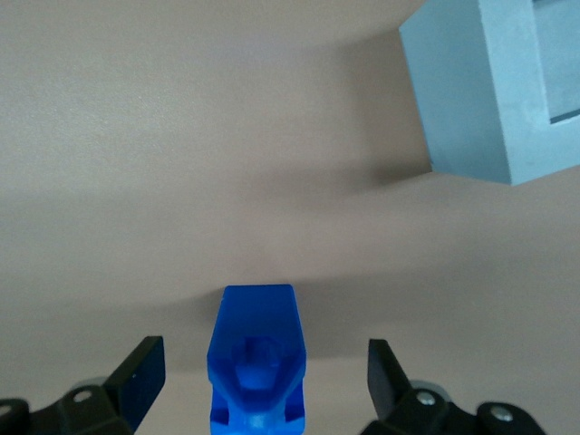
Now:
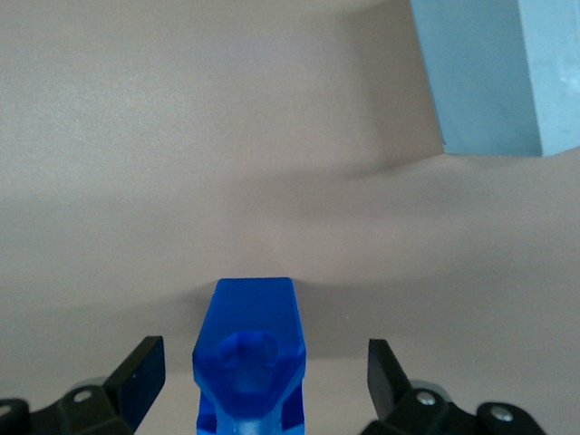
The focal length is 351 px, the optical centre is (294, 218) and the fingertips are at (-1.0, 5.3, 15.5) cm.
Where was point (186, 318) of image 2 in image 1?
[186, 319]
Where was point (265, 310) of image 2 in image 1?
[270, 314]
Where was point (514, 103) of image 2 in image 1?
[488, 138]
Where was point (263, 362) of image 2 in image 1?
[268, 362]
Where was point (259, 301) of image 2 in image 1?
[263, 306]
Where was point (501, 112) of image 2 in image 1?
[478, 144]
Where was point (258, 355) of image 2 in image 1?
[264, 357]
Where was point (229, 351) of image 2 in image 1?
[238, 353]
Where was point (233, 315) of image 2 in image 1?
[240, 320]
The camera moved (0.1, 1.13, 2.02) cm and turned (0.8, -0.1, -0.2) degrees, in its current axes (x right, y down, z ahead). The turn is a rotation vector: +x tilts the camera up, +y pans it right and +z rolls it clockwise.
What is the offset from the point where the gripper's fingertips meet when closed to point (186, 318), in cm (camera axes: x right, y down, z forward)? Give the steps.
Same point in image 1: (186, 319)
Lens distortion: small
Without the rotation = (186, 319) rotated by (-0.8, 0.1, 0.2) degrees = (186, 324)
Shift in y = 324 - 318 = 6 px, too small to triangulate
Depth ≈ 21.7 cm
Right of the camera = (x - centre x) * depth / focal length = (186 - 294) * 21.7 / 351 = -6.7 cm
Down from the camera = (y - centre y) * depth / focal length = (318 - 218) * 21.7 / 351 = 6.2 cm
From the fingertips = (right, down, depth) - fingertips = (-6.7, 6.2, 21.7) - (-1.0, 5.3, 15.5) = (-5.7, 0.9, 6.2) cm
If I closed now, would that point be between the fingertips? no
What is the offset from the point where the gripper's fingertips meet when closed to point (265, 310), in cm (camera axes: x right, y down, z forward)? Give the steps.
Same point in image 1: (270, 314)
Lens distortion: small, but the parallax is too slight for a reliable depth
Depth ≈ 17.5 cm
Right of the camera = (x - centre x) * depth / focal length = (265 - 294) * 17.5 / 351 = -1.4 cm
Down from the camera = (y - centre y) * depth / focal length = (310 - 218) * 17.5 / 351 = 4.6 cm
From the fingertips = (right, down, depth) - fingertips = (-1.4, 4.6, 17.5) - (-1.0, 5.3, 15.5) = (-0.4, -0.7, 2.0) cm
If I closed now, would that point be between the fingertips? no
